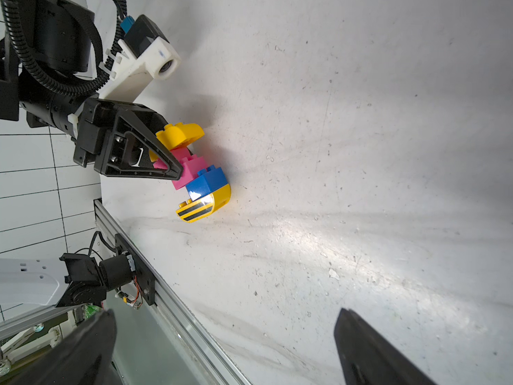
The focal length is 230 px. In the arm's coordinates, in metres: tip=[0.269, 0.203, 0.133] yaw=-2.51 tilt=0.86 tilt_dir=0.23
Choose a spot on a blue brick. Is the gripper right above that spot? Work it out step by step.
Blue brick: at (207, 182)
Where the gripper would land: (343, 244)
Gap right in the image ≈ -0.124 m
Gap up in the image ≈ 0.034 m
Image right, in the arm's axes = (cos(yaw), sin(yaw)) = (cos(-2.51), sin(-2.51)) = (-0.807, -0.590)
Image up, in the arm's axes = (-sin(yaw), cos(yaw)) = (0.590, -0.807)
Move = gap right * image right + gap up * image up = -0.124 * (-0.807, -0.590) + 0.034 * (0.590, -0.807) = (0.120, 0.046) m
Target = tip + move = (0.269, 0.203) + (0.120, 0.046) = (0.389, 0.249) m
Distance to move = sqrt(0.120^2 + 0.046^2) = 0.129 m
Lined up (within 0.02 m)? 0.129 >= 0.02, so no
